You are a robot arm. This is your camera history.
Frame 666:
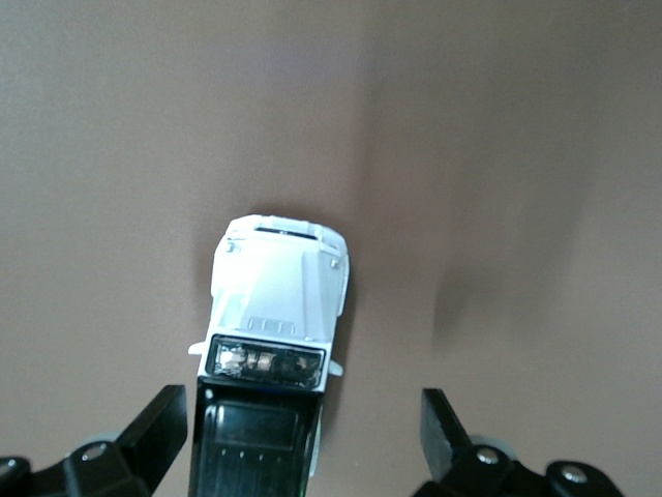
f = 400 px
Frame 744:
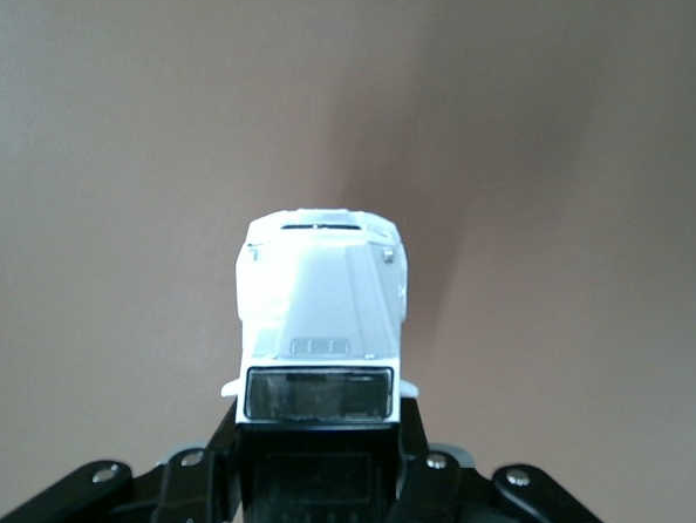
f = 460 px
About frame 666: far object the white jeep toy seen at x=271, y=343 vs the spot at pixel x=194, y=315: The spot at pixel x=194, y=315
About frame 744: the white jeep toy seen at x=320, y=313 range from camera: 129 millimetres
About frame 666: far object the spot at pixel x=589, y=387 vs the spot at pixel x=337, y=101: The spot at pixel x=589, y=387
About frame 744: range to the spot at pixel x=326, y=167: 270 millimetres
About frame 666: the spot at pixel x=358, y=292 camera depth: 182 millimetres
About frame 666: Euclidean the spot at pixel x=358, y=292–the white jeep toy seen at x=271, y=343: 51 millimetres
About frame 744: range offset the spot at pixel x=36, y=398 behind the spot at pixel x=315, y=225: 155 millimetres
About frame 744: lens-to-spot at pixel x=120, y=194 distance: 269 millimetres
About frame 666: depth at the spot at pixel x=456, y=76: 159 millimetres
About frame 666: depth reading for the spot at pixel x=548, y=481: 96 millimetres
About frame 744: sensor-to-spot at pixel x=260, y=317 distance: 129 millimetres
